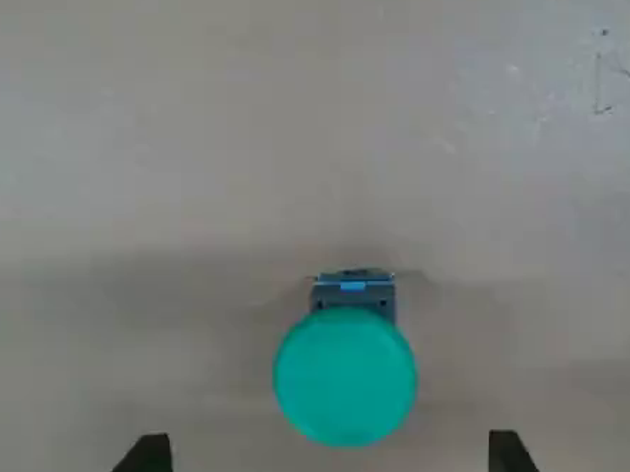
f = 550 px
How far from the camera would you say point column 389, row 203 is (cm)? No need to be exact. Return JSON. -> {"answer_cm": 21}
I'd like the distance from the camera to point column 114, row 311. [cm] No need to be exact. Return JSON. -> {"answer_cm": 23}
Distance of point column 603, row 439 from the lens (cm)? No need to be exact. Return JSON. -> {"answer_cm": 21}
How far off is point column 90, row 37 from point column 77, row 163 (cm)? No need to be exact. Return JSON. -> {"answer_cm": 5}
